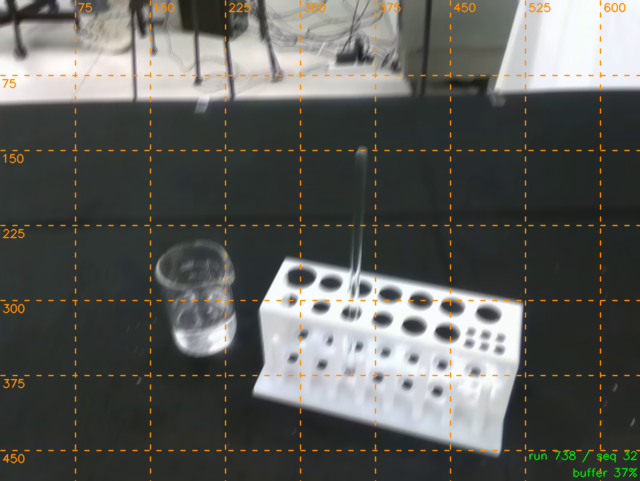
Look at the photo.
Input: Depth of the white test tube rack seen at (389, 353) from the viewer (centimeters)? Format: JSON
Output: {"value_cm": 56.0}
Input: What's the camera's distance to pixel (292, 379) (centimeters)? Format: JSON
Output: {"value_cm": 59.1}
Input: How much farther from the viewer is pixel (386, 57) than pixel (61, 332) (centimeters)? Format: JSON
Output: {"value_cm": 227.1}
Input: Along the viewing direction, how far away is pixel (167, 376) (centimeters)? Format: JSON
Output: {"value_cm": 60.6}
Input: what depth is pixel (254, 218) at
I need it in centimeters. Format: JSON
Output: {"value_cm": 79.6}
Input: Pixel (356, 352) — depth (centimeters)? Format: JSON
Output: {"value_cm": 56.5}
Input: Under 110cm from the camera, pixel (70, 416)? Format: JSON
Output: {"value": true}
